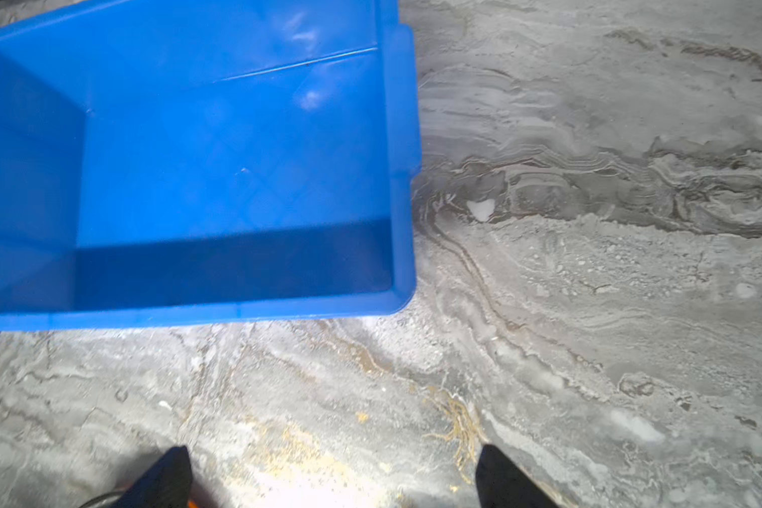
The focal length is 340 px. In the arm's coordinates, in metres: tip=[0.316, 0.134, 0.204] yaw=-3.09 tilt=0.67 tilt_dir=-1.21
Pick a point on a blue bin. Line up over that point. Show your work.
Blue bin: at (190, 163)
Going straight down, the gripper lands at: (384, 378)
Offset right in the picture ≈ -0.187 m
Offset up in the picture ≈ 0.194 m
Picture right, in the arm's axes = (cos(yaw), sin(yaw)) = (cos(-3.09), sin(-3.09)) = (-0.999, -0.052)
Picture up, in the arm's axes = (-sin(yaw), cos(yaw)) = (0.052, -0.999)
Move = offset right * picture right + offset up * picture up = -0.187 * (-0.999, -0.052) + 0.194 * (0.052, -0.999) = (0.197, -0.184) m
New position = tip + move = (0.316, 0.134) + (0.197, -0.184) = (0.513, -0.050) m
Distance to move = sqrt(0.197^2 + (-0.184)^2) = 0.270 m
Already lined up (within 0.02 m)? 0.270 >= 0.02, so no
